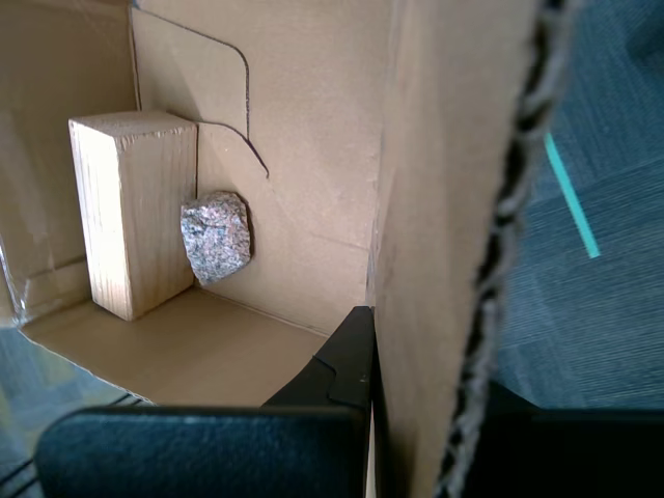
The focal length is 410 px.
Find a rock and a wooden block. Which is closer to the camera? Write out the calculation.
Rock: pixel (215, 238), depth ~ 24.8 cm
Wooden block: pixel (129, 206), depth ~ 22.1 cm
Comparison: 22.1 < 24.8
Answer: wooden block
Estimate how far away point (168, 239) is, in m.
0.258
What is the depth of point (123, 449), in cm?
3.7
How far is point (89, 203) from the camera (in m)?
0.225
